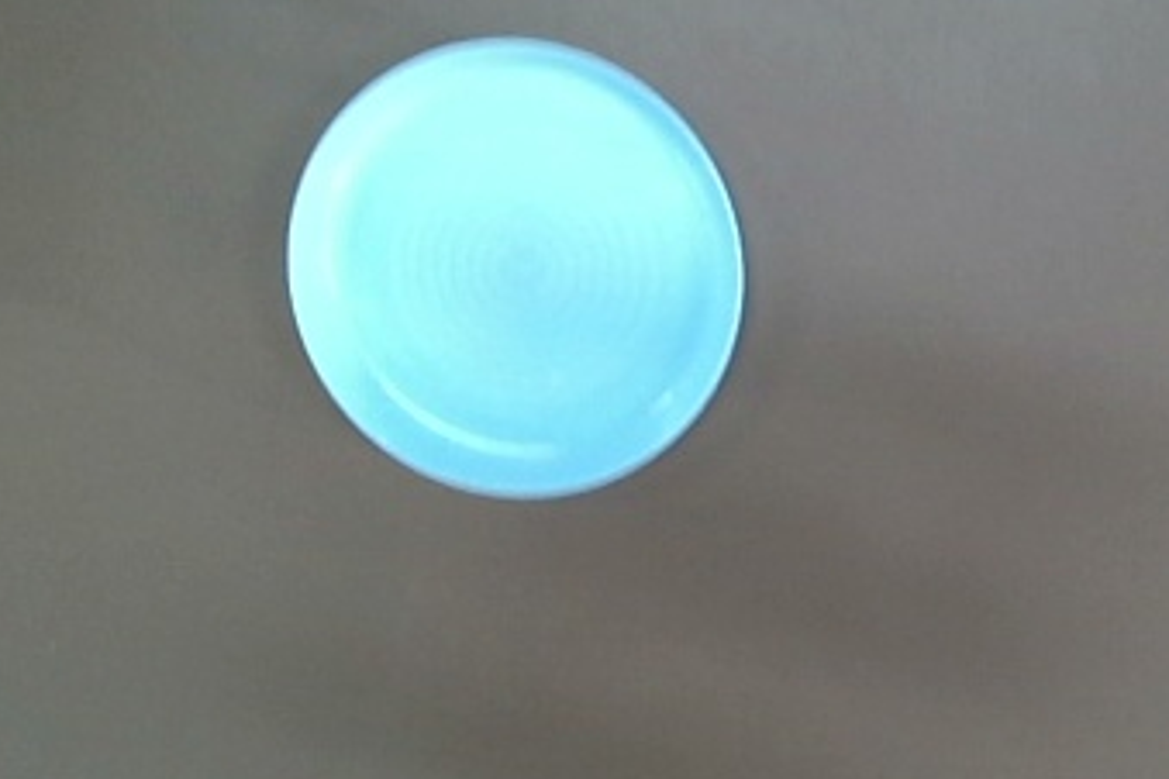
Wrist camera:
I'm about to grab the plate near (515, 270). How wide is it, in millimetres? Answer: 189 mm.
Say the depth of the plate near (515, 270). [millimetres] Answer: 556 mm.
